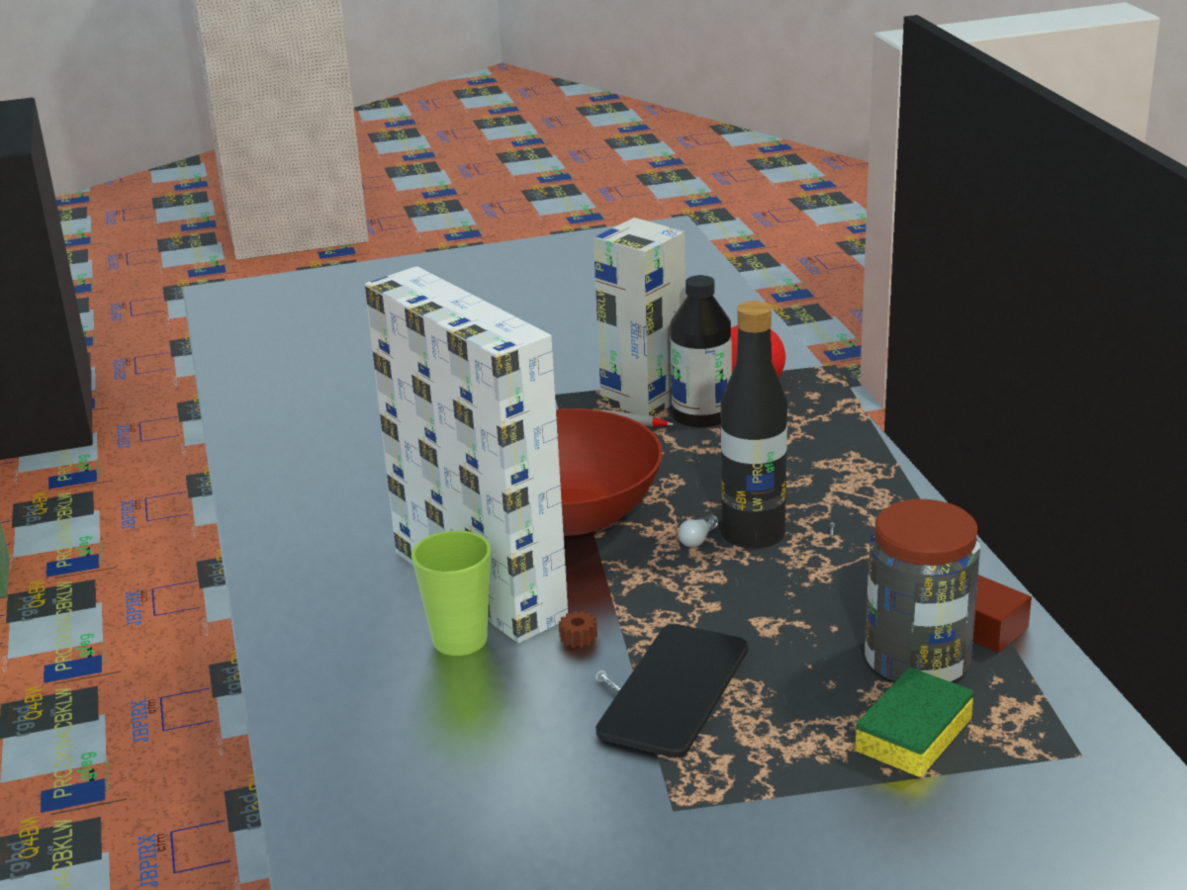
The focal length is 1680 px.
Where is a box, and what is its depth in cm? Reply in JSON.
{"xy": [637, 312], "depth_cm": 174.0}
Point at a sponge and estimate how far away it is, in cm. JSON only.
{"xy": [914, 721], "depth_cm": 128.7}
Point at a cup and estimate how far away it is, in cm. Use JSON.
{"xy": [456, 590], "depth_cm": 139.4}
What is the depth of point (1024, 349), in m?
2.088
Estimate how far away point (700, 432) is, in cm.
176.2
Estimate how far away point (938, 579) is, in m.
1.312
